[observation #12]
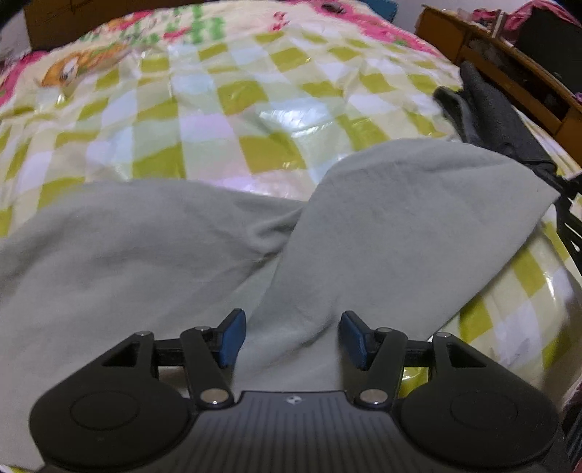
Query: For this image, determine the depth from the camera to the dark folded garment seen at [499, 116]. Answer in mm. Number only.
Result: 259
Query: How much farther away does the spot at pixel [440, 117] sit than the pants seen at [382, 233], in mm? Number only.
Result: 155
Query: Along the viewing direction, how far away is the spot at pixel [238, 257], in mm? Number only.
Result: 156
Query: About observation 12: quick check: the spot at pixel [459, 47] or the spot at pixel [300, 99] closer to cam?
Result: spot at pixel [300, 99]
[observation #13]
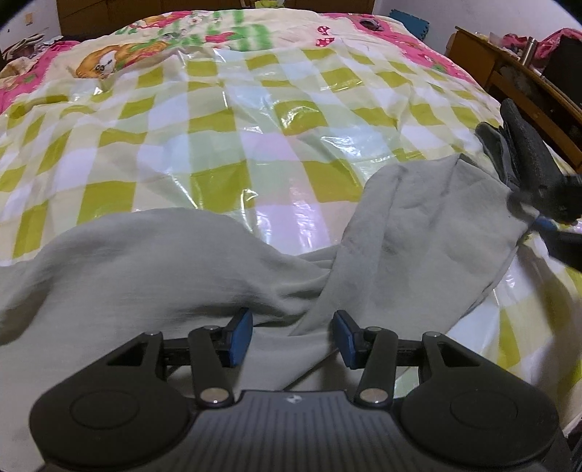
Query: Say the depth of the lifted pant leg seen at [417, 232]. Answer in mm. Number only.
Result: 185
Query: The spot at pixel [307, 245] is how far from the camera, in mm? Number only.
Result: 204
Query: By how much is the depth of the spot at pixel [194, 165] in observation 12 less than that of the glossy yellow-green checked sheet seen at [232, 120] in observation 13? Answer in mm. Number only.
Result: 57
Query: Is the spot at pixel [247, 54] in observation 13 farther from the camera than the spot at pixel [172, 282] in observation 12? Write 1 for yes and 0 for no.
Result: 1
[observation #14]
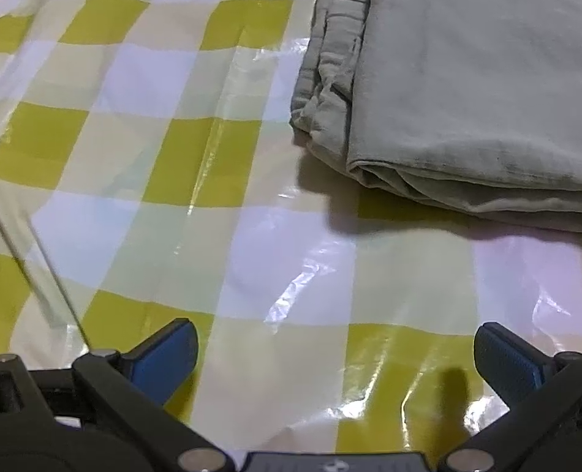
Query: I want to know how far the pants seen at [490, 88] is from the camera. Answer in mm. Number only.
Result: 214
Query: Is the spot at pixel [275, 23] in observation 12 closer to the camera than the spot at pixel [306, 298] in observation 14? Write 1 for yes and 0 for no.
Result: 0
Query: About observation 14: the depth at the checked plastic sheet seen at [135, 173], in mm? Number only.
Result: 221
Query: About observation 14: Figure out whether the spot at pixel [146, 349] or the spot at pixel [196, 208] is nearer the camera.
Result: spot at pixel [146, 349]
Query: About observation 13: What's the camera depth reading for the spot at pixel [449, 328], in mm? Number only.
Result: 163
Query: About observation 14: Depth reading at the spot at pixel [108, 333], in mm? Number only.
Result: 181
